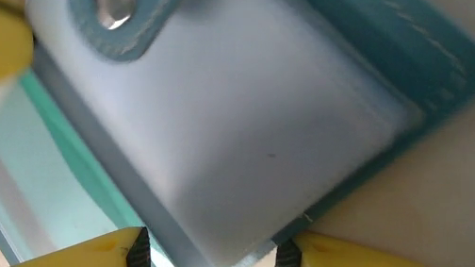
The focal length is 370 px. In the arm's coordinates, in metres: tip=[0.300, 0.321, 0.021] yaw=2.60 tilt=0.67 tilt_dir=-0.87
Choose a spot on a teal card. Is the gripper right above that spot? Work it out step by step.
Teal card: at (44, 176)
Where the gripper would land: (215, 245)
Gap right in the image ≈ -0.068 m
Gap up in the image ≈ 0.002 m
Image right, in the arm's axes = (cos(yaw), sin(yaw)) = (cos(2.60), sin(2.60)) = (-0.857, 0.516)
Image up, in the arm's axes = (-sin(yaw), cos(yaw)) = (-0.516, -0.857)
Move = gap right · image right + gap up · image up = -0.068 · (-0.857, 0.516) + 0.002 · (-0.516, -0.857) = (0.057, -0.037) m
New position = tip + move = (0.300, 0.321) + (0.057, -0.037) = (0.357, 0.284) m
Length of the move = √(0.057² + (-0.037)²) = 0.068 m
Lined up (within 0.02 m)? 0.068 ≥ 0.02, so no
